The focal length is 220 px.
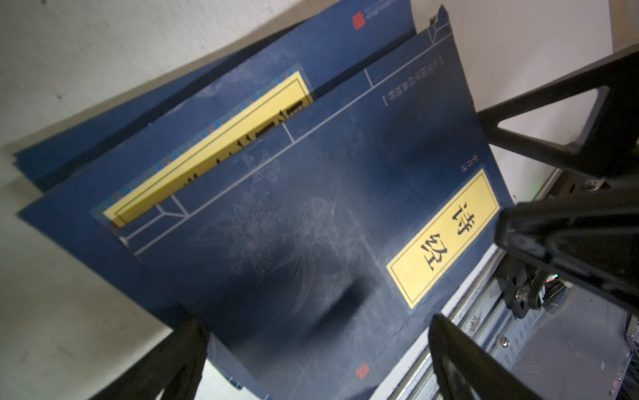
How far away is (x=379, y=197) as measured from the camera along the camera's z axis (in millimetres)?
114

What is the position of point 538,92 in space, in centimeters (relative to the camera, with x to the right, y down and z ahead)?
(13.8, -6.3, 13.9)

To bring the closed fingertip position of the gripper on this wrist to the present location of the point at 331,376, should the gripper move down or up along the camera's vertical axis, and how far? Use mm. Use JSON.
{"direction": "down", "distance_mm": 30}

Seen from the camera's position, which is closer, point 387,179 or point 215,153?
point 215,153

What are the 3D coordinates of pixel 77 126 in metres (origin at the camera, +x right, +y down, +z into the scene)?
(-0.091, -0.026, 0.084)

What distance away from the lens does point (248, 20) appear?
0.10 meters

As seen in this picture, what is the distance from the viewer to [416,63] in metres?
0.11

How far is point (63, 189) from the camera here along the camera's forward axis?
0.08 metres

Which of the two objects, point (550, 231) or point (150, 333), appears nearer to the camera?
point (550, 231)

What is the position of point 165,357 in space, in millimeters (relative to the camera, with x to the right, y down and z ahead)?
(-48, 46, 69)

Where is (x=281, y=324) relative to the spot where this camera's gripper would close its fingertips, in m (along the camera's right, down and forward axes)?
(-0.017, 0.005, 0.010)

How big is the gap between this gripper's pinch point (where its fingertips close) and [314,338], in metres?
0.02

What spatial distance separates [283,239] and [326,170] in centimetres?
3.6

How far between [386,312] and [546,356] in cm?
34.1

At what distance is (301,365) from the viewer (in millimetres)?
105

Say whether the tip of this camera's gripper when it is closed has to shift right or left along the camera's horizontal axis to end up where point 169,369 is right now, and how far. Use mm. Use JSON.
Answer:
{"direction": "left", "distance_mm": 47}

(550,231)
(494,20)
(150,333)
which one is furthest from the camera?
(494,20)

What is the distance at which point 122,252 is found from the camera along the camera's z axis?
0.09 meters

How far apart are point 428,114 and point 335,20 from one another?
6.3 centimetres

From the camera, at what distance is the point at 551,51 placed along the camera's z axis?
23.2 cm

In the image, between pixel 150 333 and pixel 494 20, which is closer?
pixel 150 333

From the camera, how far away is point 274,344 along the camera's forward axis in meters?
0.10

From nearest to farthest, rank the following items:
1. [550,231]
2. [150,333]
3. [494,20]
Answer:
[550,231]
[150,333]
[494,20]

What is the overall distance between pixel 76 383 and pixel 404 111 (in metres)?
0.19

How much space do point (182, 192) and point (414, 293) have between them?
4.73 inches

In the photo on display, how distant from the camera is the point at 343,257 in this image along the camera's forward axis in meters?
0.11

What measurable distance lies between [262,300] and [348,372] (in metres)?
0.06
